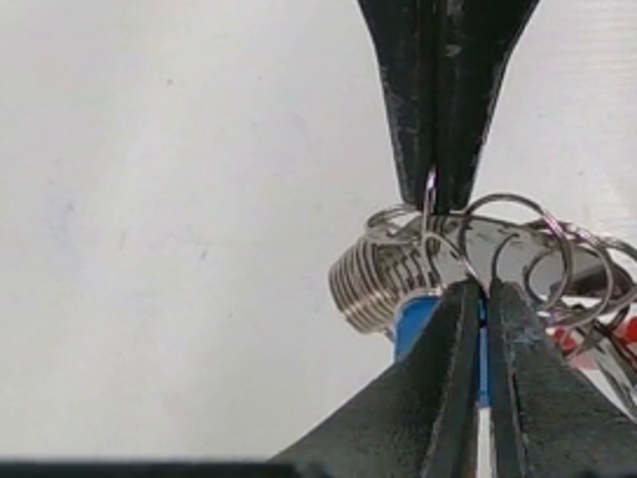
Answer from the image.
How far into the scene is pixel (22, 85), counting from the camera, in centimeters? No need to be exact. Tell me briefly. Pixel (22, 85) is at a depth of 51 cm.
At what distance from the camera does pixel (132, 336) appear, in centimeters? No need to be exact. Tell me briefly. Looking through the camera, pixel (132, 336) is about 43 cm away.
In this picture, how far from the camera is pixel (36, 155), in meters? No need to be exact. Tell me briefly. The estimated depth of pixel (36, 155) from the camera is 0.49 m.
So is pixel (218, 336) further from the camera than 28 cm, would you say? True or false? True.
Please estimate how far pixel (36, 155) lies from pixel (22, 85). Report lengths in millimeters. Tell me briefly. The 3D distance between pixel (36, 155) and pixel (22, 85) comes to 46 mm.
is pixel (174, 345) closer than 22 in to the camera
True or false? True.
